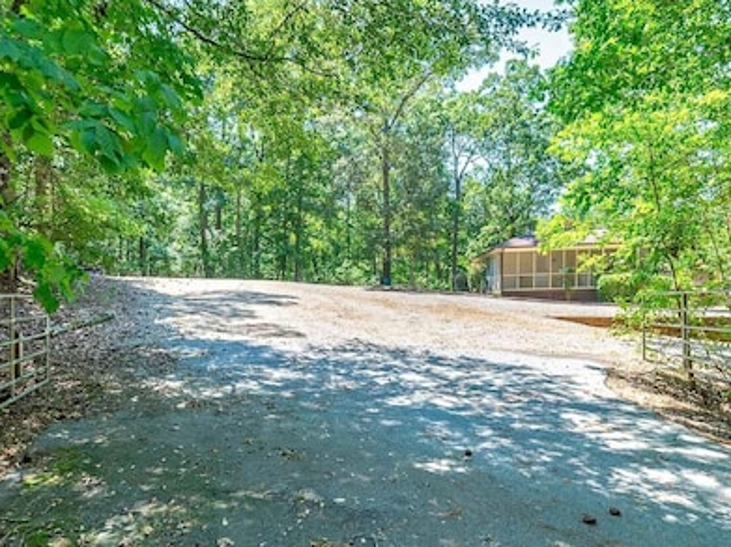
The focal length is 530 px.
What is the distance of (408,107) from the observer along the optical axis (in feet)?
83.7

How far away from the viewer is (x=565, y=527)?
9.73 ft

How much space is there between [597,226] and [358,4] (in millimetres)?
4297

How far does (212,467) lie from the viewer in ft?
11.8

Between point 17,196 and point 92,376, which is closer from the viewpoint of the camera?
point 17,196

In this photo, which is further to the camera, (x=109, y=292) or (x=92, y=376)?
(x=109, y=292)

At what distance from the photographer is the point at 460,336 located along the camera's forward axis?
1007cm

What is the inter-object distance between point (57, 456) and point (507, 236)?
89.2 feet

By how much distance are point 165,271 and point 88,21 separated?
1290 inches

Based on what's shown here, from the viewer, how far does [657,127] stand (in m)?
5.90

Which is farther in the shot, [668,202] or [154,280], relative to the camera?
[154,280]

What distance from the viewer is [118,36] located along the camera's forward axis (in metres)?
2.93

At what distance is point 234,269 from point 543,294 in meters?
15.9

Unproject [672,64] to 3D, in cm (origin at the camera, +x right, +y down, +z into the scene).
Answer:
(261, -179, 442)

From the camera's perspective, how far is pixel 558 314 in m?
14.2

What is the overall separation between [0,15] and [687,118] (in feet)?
20.5

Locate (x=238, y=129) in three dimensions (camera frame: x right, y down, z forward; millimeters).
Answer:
(-1738, -1985, 7135)

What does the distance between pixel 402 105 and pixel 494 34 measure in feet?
60.9

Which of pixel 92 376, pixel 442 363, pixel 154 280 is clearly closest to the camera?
pixel 92 376

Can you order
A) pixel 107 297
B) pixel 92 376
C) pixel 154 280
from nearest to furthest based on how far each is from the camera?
pixel 92 376 < pixel 107 297 < pixel 154 280

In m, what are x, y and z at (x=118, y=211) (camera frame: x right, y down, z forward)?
(-2.52, -0.65, 5.39)

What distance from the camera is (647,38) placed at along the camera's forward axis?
4413mm

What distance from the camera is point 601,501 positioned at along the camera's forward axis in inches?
130
